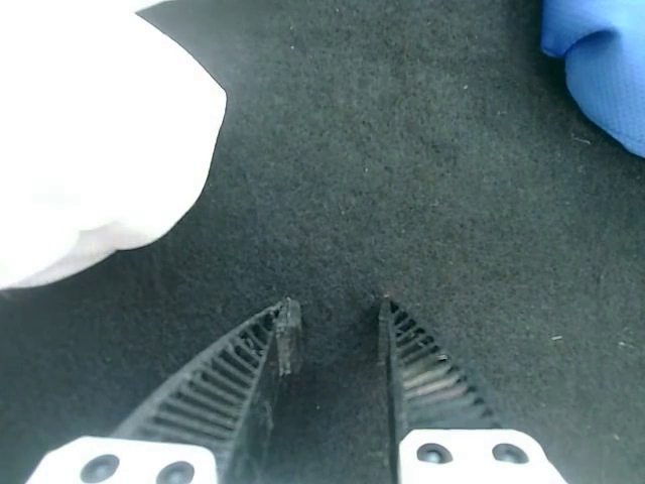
- Estimate, in the real 3D scene, the distance from the blue shirt seen at <600, 59> to the spot at pixel <250, 102>. (Unit: m) Just the number.
= 0.098
- What's the distance to the spot at pixel <278, 450> from the camera position, in m? Just the number.
= 0.120
- i need the depth for the spot at pixel <250, 102>
(Unit: m) Just the number.
= 0.138
